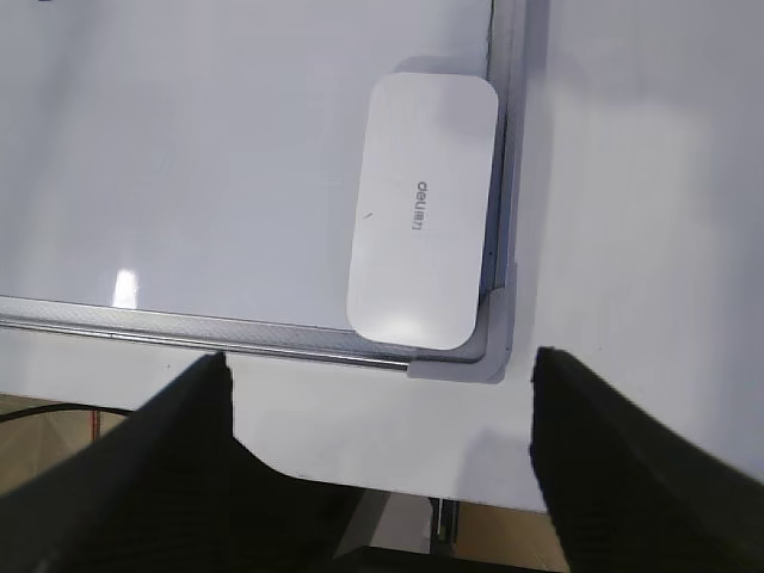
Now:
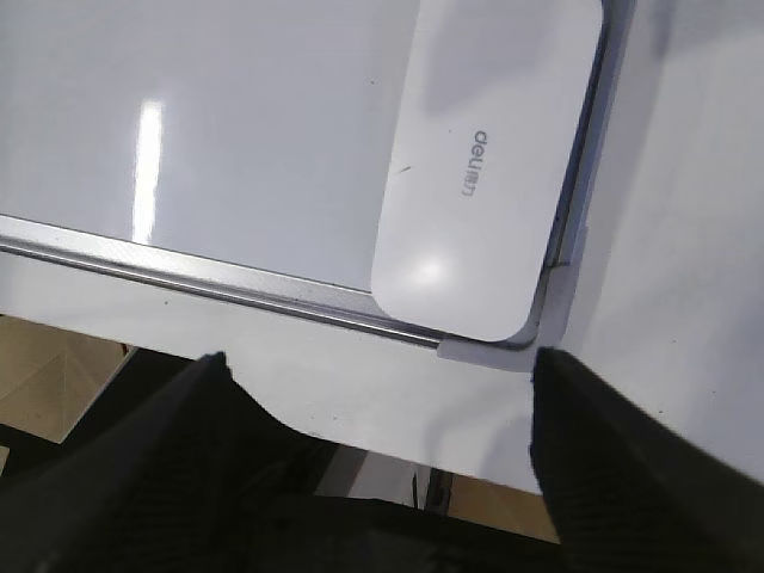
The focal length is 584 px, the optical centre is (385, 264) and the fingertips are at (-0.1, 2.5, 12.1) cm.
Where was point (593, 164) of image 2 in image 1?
[512, 213]
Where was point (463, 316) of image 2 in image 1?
[423, 331]
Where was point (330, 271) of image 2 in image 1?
[312, 316]
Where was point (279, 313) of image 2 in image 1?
[266, 355]
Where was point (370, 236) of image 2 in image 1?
[344, 283]
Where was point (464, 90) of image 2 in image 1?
[405, 153]
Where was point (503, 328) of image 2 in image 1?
[457, 334]
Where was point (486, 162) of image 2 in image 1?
[428, 203]
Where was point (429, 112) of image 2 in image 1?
[380, 171]
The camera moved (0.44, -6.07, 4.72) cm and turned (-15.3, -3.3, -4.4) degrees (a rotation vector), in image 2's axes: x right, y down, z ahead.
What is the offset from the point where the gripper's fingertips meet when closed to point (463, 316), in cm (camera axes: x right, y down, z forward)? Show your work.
Same point in image 1: (423, 331)
Lens distortion: small
With the camera's turn undone = (423, 331) rotated by (15.3, 3.3, 4.4) degrees = (458, 178)
Parallax in y = 178 - 316 = -138 px
Pixels from centre = 178 - 264 = -86 px
Depth = (focal length × move down - pixels from centre × move ahead) / parallax = (584 × (-6.07) - (-86) × 4.72) / (-138) = (-3544.88 - (-405.92)) / (-138) = -3138.96 / (-138) = 22.7 cm
Right of the camera = (x - centre x) × depth / focal length = (463 - 385) × 22.7 / 584 = 3.0 cm
Down from the camera = (y - centre y) × depth / focal length = (316 - 264) × 22.7 / 584 = 2.0 cm
Offset = (right, down, depth) - fingertips = (3.0, 2.0, 22.7) - (-0.1, 2.5, 12.1) = (3.1, -0.5, 10.6) cm
Between the fingers? no
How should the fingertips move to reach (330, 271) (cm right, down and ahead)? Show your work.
Same point in image 1: (312, 316)
Lens distortion: small
With the camera's turn undone = (312, 316) rotated by (15.3, 3.3, 4.4) degrees = (348, 155)
Parallax in y = 155 - 271 = -116 px
Pixels from centre = 155 - 264 = -109 px
Depth = (focal length × move down - pixels from centre × move ahead) / parallax = (584 × (-6.07) - (-109) × 4.72) / (-116) = (-3544.88 - (-514.48)) / (-116) = -3030.4 / (-116) = 26.1 cm
Right of the camera = (x - centre x) × depth / focal length = (330 - 385) × 26.1 / 584 = -2.5 cm
Down from the camera = (y - centre y) × depth / focal length = (271 - 264) × 26.1 / 584 = 0.3 cm
Offset = (right, down, depth) - fingertips = (-2.5, 0.3, 26.1) - (-0.1, 2.5, 12.1) = (-2.4, -2.2, 14.0) cm
Between the fingers? no
